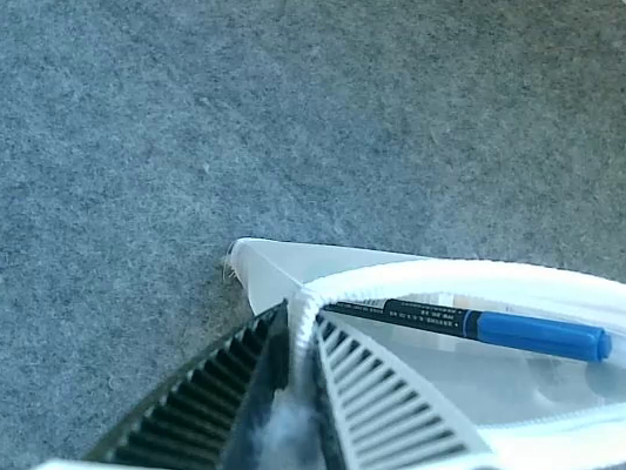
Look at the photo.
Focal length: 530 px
Between pixel column 504, row 208 and pixel column 211, row 250, how far is it, in m? Answer: 0.200 m
Compute the depth of pixel column 504, row 208 in camera coordinates. [m] Answer: 0.366 m
If I'm looking through this camera, how far away is pixel column 277, row 326, in m? Answer: 0.126 m
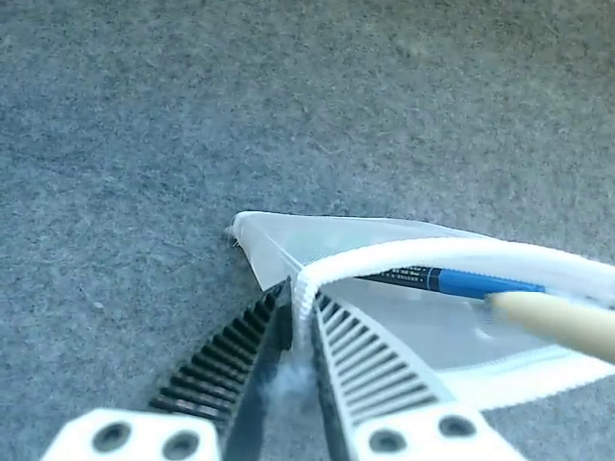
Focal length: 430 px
Between pixel column 517, row 190 and pixel column 187, row 334, how far is it, in m? Answer: 0.288 m
Compute the depth of pixel column 347, row 383 in camera coordinates. [m] Answer: 0.089 m
If I'm looking through this camera, how far away is pixel column 187, row 334, in m? Answer: 0.292 m
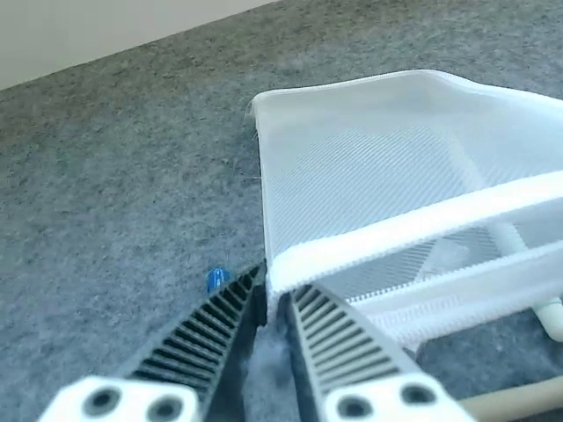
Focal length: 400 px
Between pixel column 384, row 310 and pixel column 252, row 334, how far is it, in m? Answer: 0.039 m
Compute the depth of pixel column 384, row 310 in camera coordinates. [m] Answer: 0.112 m
If I'm looking through this camera, how far away is pixel column 252, row 334, in m? Answer: 0.117 m
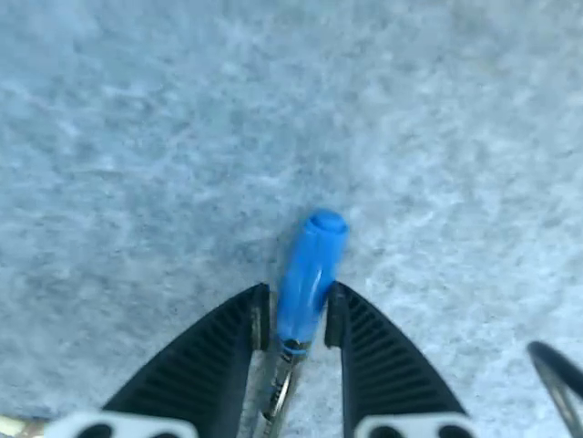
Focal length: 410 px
Between pixel column 305, row 67 and the pen at column 310, row 259, how far is it, in m? Answer: 0.050 m
Compute the depth of pixel column 305, row 67 in camera coordinates. [m] Answer: 0.101 m
If I'm looking through this camera, how far away is the pen at column 310, row 259, in m? Answer: 0.114 m
